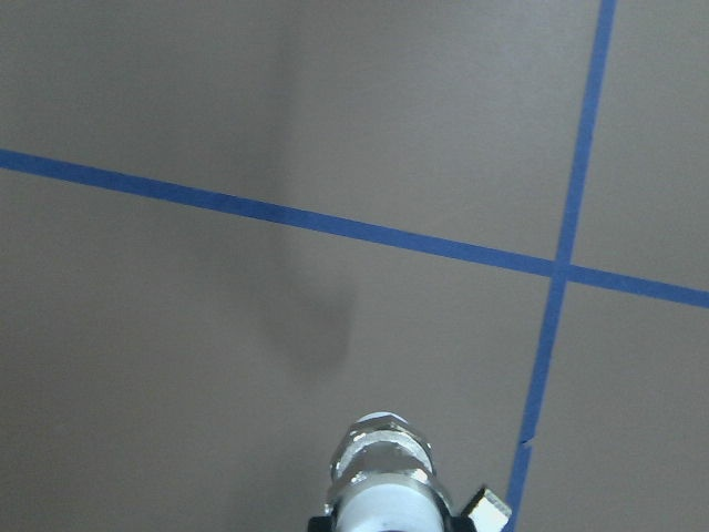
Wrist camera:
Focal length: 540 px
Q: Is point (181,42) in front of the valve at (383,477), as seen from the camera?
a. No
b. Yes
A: a
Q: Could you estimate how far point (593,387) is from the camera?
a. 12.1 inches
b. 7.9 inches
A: a
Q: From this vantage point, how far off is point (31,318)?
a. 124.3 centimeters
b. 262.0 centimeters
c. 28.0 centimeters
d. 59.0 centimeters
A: c
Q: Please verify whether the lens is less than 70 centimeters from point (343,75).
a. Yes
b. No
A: a
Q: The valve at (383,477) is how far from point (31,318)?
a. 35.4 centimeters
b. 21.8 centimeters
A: b
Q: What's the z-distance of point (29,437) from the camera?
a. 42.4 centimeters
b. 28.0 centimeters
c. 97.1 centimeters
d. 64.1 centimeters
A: b
